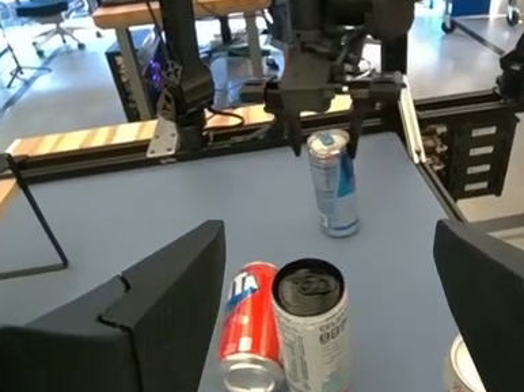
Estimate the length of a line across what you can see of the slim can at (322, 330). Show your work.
Real size ≈ 5.0 cm
Opposite edges: (278, 333), (347, 329)
Size in pixels = sqrt((347 - 278)^2 + (333 - 329)^2) = 69 px
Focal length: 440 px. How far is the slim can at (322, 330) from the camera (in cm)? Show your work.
Distance = focal length * real size / size in pixels = 440 * 5.0 / 69 = 31.9 cm
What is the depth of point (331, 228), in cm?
56.5
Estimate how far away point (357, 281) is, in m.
0.51
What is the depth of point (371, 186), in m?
0.65
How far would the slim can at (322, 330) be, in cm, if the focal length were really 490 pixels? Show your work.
Distance = focal length * real size / size in pixels = 490 * 5.0 / 69 = 35.5 cm
